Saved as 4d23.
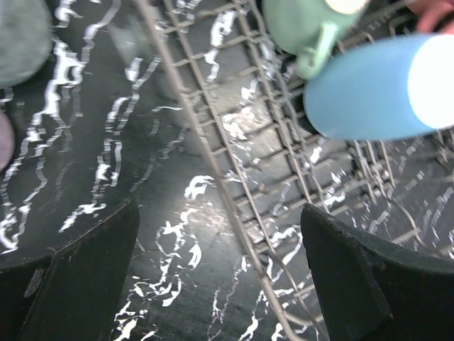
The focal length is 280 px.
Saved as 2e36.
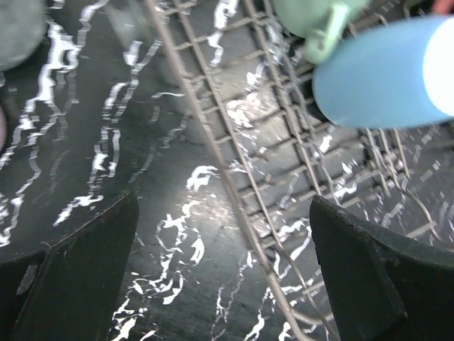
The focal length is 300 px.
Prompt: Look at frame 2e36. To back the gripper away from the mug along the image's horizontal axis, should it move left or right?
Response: Left

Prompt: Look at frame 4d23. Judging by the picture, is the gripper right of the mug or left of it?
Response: Left

